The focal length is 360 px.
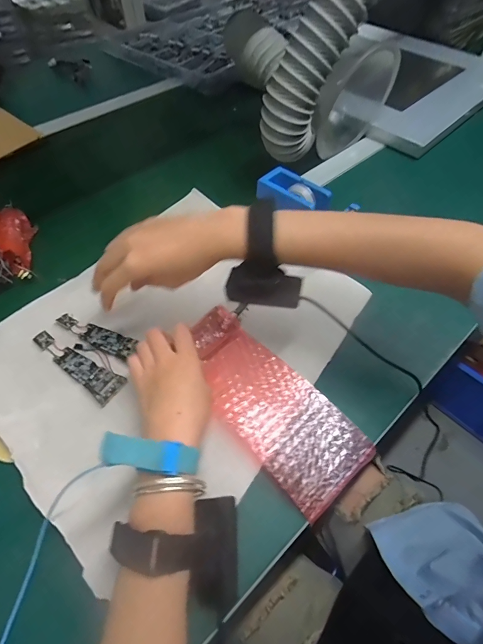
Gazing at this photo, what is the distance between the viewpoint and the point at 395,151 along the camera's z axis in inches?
25.45

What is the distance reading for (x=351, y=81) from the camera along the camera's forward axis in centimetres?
63.9

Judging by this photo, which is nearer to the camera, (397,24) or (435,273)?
(435,273)

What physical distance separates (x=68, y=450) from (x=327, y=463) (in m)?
0.248

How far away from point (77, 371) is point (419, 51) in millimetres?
1028

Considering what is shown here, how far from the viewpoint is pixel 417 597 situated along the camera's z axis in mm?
383

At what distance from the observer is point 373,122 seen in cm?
67.7

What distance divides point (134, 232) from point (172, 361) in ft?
0.404

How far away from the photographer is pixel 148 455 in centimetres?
25.3

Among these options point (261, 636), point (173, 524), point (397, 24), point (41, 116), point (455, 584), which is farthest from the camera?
point (397, 24)

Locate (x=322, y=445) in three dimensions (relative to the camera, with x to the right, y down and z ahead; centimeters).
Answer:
(7.7, 11.7, 33.8)

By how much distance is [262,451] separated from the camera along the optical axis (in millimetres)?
322

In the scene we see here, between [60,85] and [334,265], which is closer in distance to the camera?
[334,265]

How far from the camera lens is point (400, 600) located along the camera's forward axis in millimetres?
390

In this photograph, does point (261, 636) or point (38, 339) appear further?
point (261, 636)

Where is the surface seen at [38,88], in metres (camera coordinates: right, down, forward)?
(-0.456, -0.523, 0.801)

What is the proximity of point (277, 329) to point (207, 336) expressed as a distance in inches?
3.17

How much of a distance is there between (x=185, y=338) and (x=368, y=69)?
0.564m

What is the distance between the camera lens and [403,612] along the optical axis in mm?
380

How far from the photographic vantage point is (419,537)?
0.459 m

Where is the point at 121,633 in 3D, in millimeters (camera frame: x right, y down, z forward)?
(-79, 205, 235)

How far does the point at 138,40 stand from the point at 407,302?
956 mm

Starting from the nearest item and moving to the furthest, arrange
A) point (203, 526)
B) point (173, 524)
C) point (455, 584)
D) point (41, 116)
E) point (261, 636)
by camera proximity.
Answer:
point (173, 524)
point (203, 526)
point (455, 584)
point (261, 636)
point (41, 116)
